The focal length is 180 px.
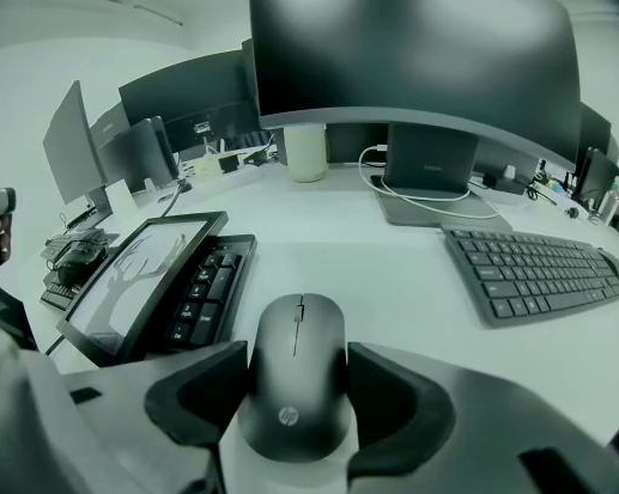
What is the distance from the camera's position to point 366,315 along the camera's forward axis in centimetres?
13.6

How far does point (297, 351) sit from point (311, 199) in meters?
0.267

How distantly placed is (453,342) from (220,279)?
0.197 m

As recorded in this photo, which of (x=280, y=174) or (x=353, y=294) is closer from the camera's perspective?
(x=353, y=294)

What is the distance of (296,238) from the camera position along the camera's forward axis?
0.223 metres

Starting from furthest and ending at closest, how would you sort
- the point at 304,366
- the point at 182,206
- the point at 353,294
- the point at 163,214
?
the point at 182,206 → the point at 163,214 → the point at 353,294 → the point at 304,366

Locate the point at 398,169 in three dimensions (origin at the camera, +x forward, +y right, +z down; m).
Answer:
(0.290, 0.158, -0.137)

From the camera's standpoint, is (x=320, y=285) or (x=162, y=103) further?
(x=162, y=103)

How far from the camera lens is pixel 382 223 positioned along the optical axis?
23.7 cm

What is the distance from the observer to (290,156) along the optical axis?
35.9 cm

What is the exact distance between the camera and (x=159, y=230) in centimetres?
20.1

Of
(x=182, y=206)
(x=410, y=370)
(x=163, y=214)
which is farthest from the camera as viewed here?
(x=182, y=206)

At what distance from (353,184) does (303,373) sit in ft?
1.136

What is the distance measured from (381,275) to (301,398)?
0.128m

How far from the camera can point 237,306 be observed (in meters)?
0.142

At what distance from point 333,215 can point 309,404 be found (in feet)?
0.749

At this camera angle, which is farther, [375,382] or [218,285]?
[218,285]

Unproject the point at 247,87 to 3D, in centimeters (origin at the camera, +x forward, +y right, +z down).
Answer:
(56.2, -24.1, -64.4)

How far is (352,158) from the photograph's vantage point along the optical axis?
1.411ft

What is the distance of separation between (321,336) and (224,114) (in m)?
0.859

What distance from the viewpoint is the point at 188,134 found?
59.1 cm

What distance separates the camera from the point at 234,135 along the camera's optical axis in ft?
2.197

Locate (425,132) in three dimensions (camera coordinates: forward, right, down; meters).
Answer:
(0.245, 0.196, -0.191)
